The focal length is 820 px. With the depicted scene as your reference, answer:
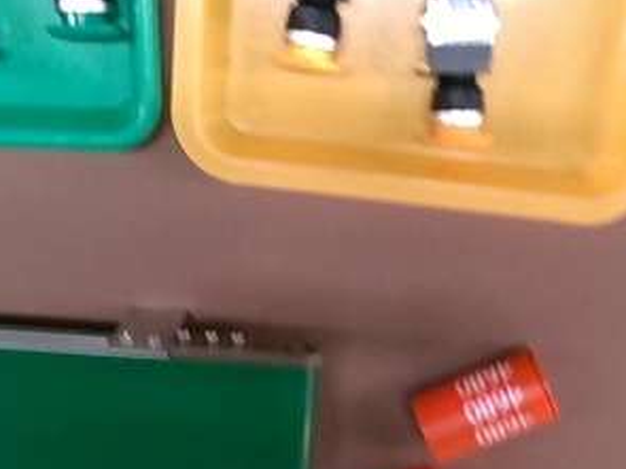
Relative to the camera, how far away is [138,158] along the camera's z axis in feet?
1.591

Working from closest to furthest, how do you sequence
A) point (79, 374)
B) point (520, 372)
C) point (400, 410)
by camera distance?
point (79, 374) → point (520, 372) → point (400, 410)

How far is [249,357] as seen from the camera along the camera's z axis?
1.439ft

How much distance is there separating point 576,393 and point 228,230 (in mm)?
241

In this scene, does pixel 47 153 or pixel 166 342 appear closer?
pixel 166 342

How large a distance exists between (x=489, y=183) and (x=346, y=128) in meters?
0.086

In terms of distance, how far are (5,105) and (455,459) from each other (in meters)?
0.346

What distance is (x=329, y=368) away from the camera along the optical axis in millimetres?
511

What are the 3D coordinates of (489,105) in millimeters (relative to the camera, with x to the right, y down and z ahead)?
(100, -72, 468)

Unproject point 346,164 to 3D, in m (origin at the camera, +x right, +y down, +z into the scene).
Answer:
(0.019, -0.038, 0.460)

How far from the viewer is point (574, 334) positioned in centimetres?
49.8

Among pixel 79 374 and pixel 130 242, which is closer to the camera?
pixel 79 374

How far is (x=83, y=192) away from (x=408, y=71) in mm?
199

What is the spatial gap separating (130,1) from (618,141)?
275 millimetres

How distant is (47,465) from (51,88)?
0.211 meters

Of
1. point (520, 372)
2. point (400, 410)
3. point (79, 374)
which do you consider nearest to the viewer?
point (79, 374)

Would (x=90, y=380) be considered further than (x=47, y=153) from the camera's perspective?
No

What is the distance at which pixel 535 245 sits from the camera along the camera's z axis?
1.593 ft

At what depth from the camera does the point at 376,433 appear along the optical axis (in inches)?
20.49

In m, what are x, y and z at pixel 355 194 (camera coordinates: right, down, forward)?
(0.024, -0.021, 0.456)

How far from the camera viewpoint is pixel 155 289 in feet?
1.651

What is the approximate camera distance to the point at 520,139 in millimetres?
471

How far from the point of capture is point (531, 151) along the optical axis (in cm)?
47.3
